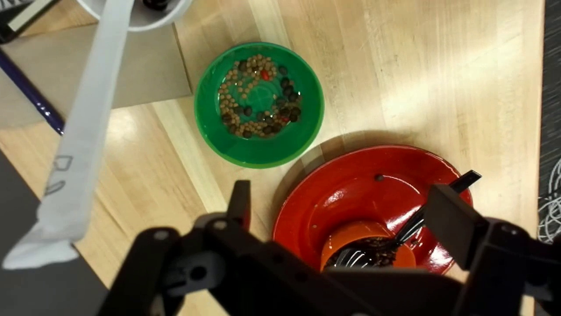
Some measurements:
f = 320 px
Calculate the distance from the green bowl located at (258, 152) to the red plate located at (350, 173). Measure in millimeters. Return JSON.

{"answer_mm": 115}

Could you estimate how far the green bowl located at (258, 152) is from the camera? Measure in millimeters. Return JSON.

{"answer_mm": 340}

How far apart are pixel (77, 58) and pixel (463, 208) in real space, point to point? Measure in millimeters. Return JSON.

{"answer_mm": 350}

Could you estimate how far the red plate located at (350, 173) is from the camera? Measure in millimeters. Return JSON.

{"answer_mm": 380}

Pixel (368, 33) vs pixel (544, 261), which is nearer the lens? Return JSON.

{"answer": "pixel (544, 261)"}

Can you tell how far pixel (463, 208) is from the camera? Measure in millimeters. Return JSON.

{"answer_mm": 130}

